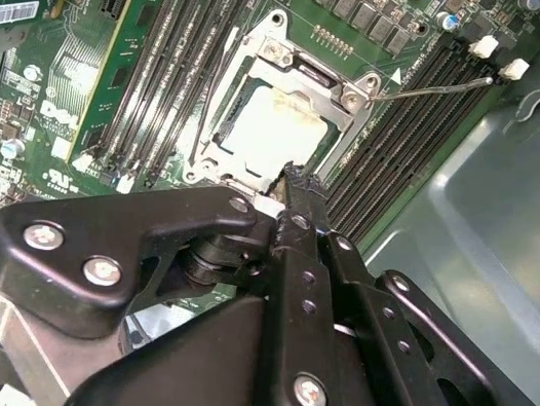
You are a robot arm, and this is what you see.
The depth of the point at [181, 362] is 6 centimeters.
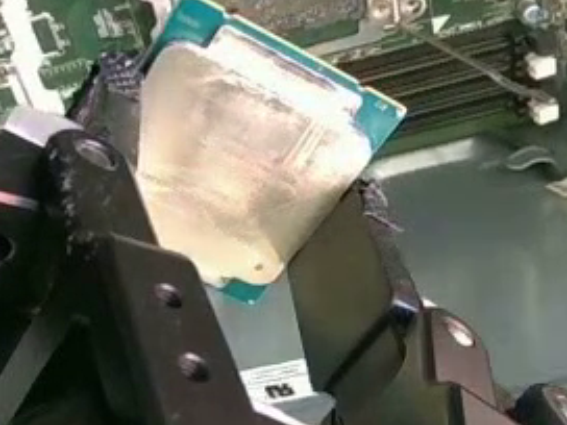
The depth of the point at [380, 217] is 15 centimeters.
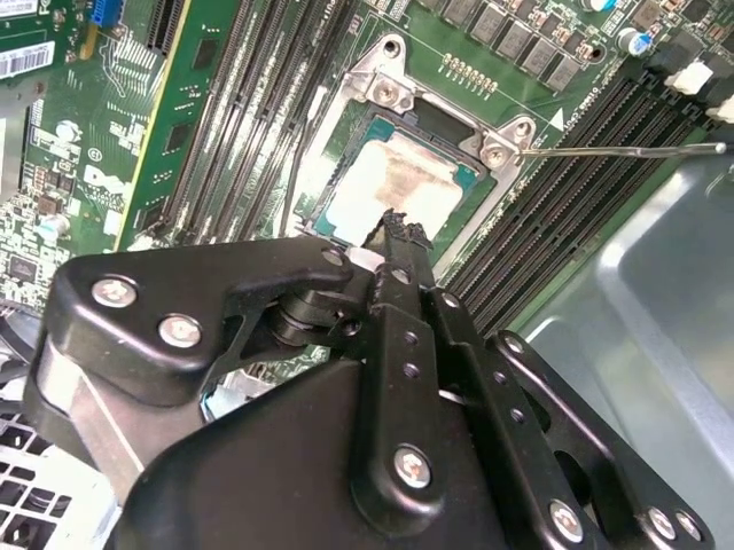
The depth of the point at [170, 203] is 18 centimeters.
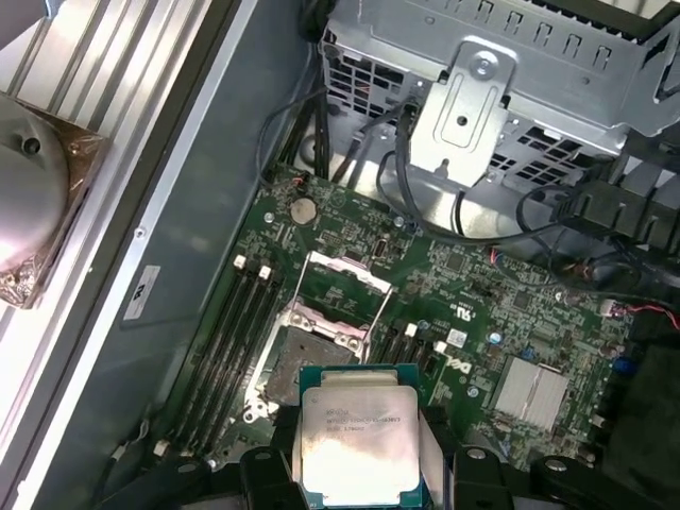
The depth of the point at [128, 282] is 18 centimeters.
